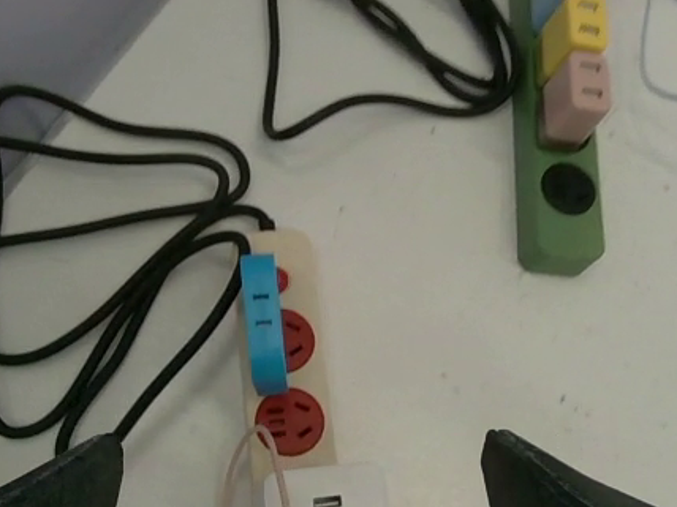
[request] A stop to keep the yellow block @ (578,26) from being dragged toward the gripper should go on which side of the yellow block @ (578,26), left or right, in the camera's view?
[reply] Left.
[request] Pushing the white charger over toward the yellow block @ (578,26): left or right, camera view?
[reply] Right.
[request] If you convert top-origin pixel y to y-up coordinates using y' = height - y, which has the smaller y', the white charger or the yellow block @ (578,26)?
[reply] The white charger.
